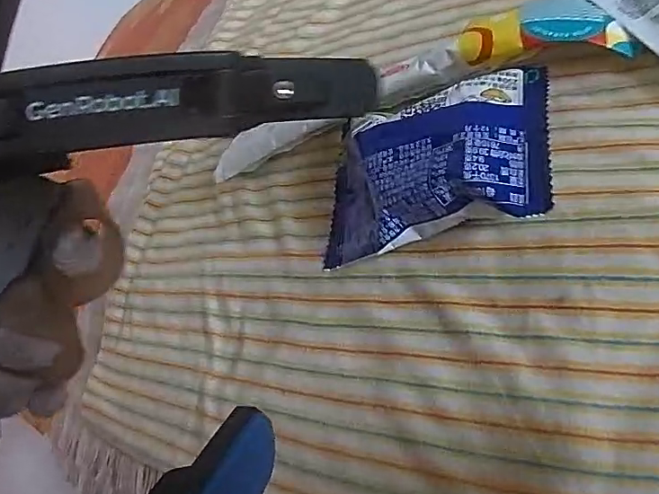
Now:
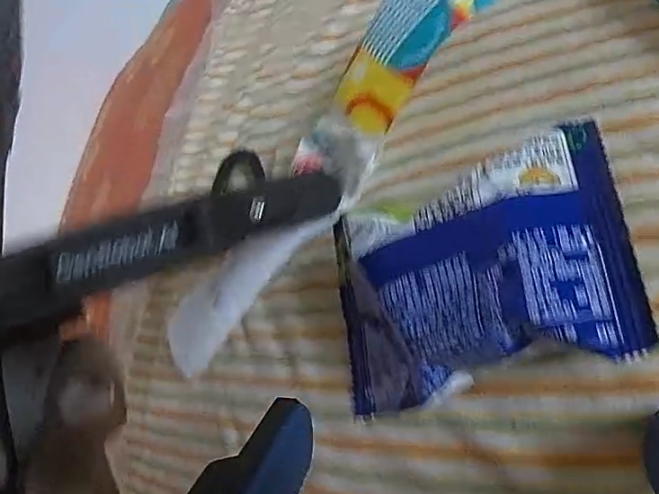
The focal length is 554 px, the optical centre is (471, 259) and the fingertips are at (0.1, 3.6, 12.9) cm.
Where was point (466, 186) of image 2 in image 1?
[443, 94]
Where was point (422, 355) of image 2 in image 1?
[385, 205]
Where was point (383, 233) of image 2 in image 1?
[378, 121]
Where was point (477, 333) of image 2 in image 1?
[426, 188]
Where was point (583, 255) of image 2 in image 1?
[514, 147]
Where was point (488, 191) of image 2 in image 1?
[457, 99]
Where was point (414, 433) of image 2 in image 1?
[376, 286]
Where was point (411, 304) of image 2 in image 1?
[385, 168]
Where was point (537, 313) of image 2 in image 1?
[469, 175]
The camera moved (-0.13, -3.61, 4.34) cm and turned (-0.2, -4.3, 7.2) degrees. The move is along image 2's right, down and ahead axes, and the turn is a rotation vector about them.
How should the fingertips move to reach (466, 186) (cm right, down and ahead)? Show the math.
In image 1: (443, 94)
Lens distortion: small
Without the rotation = (443, 94) rotated by (0.2, 4.3, -7.2) degrees = (464, 94)
Parallax in y = 94 - 186 = -92 px
Pixels from centre = 94 - 259 = -165 px
Depth = (focal length × move down - pixels from centre × move ahead) / parallax = (554 × (-3.61) - (-165) × 4.34) / (-92) = (-1999.94 - (-716.1)) / (-92) = -1283.84 / (-92) = 14.0 cm
Right of the camera = (x - centre x) × depth / focal length = (466 - 471) × 14.0 / 554 = -0.1 cm
Down from the camera = (y - centre y) × depth / focal length = (186 - 259) × 14.0 / 554 = -1.8 cm
Offset = (right, down, depth) - fingertips = (-0.1, -1.8, 14.0) - (0.1, 3.6, 12.9) = (-0.2, -5.4, 1.1) cm
If I closed now, would that point be between the fingertips? no
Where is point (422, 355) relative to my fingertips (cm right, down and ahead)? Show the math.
In image 1: (385, 205)
Lens distortion: small
Without the rotation = (385, 205) rotated by (0.2, 4.3, -7.2) degrees = (421, 212)
Parallax in y = 212 - 355 = -143 px
Pixels from centre = 212 - 259 = -47 px
Depth = (focal length × move down - pixels from centre × move ahead) / parallax = (554 × (-3.61) - (-47) × 4.34) / (-143) = (-1999.94 - (-203.98)) / (-143) = -1795.96 / (-143) = 12.6 cm
Right of the camera = (x - centre x) × depth / focal length = (422 - 471) × 12.6 / 554 = -1.1 cm
Down from the camera = (y - centre y) × depth / focal length = (355 - 259) × 12.6 / 554 = 2.2 cm
Offset = (right, down, depth) - fingertips = (-1.1, 2.2, 12.6) - (0.1, 3.6, 12.9) = (-1.2, -1.4, -0.3) cm
If I closed now, would that point be between the fingertips? maybe
